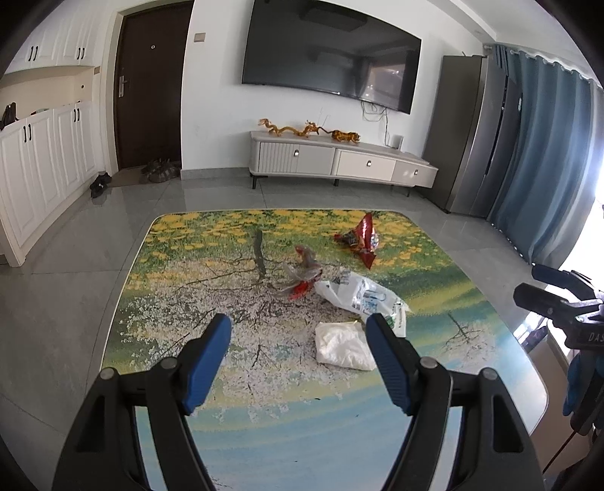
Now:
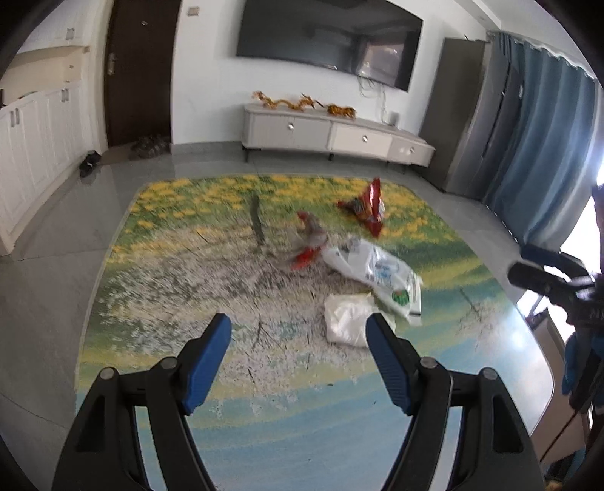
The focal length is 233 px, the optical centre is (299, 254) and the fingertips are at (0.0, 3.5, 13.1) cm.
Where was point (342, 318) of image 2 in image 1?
[330, 342]
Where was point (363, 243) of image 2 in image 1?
[353, 275]
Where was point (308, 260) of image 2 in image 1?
[304, 291]
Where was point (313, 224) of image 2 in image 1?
[309, 259]
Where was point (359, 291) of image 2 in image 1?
[348, 318]
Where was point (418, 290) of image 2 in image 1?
[404, 317]
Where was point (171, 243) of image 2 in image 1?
[182, 274]
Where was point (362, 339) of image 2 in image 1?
[348, 361]
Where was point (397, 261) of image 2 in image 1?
[385, 290]
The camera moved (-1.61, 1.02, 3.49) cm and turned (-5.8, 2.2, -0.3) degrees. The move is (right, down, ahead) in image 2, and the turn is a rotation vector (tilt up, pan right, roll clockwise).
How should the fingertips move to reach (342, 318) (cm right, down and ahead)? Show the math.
Match in image 1: (330, 342)
Lens distortion: small
With the camera's turn undone = (330, 342) rotated by (5.8, -2.2, 0.3) degrees = (320, 316)
Parallax in x = 320 - 342 = -22 px
Pixels from centre = 320 - 299 = 21 px
Depth = (focal length · move right - pixels from centre · move ahead) / parallax = (233 · (-1.61) - 21 · 3.49) / (-22) = (-375.13 - 73.29) / (-22) = -448.42 / (-22) = 20.4 cm
Right of the camera ≈ 3.9 cm
Down from the camera ≈ 5.8 cm
From the fingertips = (right, down, depth) - fingertips = (3.9, 5.8, 20.4) - (0.0, 3.5, 13.1) = (3.9, 2.3, 7.3) cm
Between the fingers? no
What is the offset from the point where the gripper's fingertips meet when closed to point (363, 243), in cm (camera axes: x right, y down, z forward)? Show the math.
Match in image 1: (353, 275)
Lens distortion: small
With the camera's turn undone = (353, 275) rotated by (5.8, -2.2, 0.3) degrees = (343, 252)
Parallax in x = 343 - 363 = -20 px
Pixels from centre = 343 - 299 = 44 px
Depth = (focal length · move right - pixels from centre · move ahead) / parallax = (233 · (-1.61) - 44 · 3.49) / (-20) = (-375.13 - 153.56) / (-20) = -528.69 / (-20) = 26.4 cm
Right of the camera ≈ 7.5 cm
Down from the camera ≈ -1.4 cm
From the fingertips = (right, down, depth) - fingertips = (7.5, -1.4, 26.4) - (0.0, 3.5, 13.1) = (7.5, -4.9, 13.3) cm
Between the fingers? no
